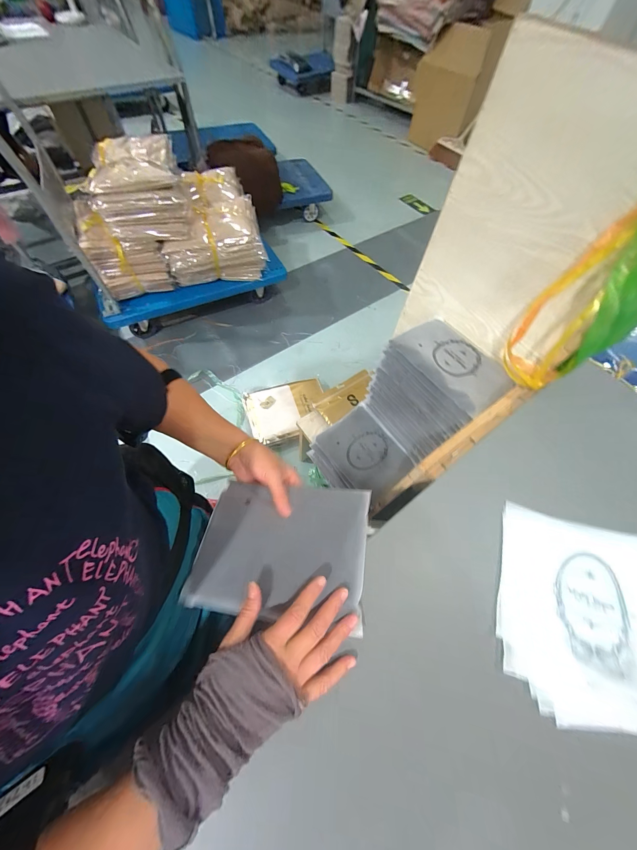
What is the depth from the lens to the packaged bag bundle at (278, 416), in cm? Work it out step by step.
Edge pixels: (245, 414), (323, 394)
Physical span across the view ≈ 34.0 cm
Span in the image = √((323 - 245)² + (414 - 394)²) = 81 px
Focal length ≈ 280 px
Distance = focal length · physical span / span in the image = 280 · 34.0 / 81 = 117.5 cm
